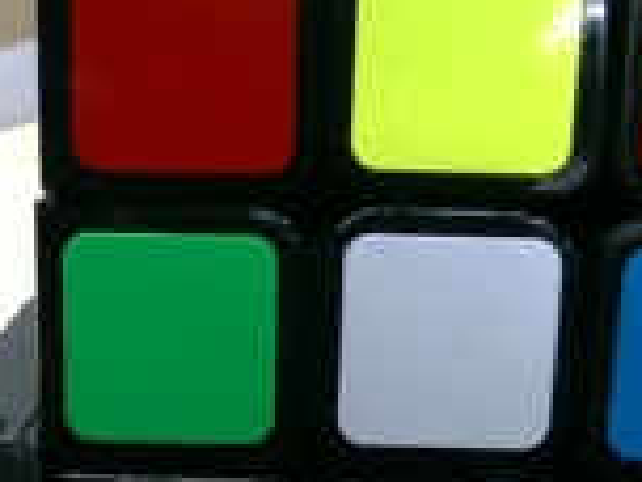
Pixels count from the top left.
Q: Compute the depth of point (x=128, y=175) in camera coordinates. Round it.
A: Roughly 7 cm from the viewpoint.
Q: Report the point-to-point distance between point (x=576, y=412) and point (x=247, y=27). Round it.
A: They're about 4 cm apart.
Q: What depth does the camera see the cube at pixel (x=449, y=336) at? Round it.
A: Maybe 7 cm.
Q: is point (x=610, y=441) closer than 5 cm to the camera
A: no
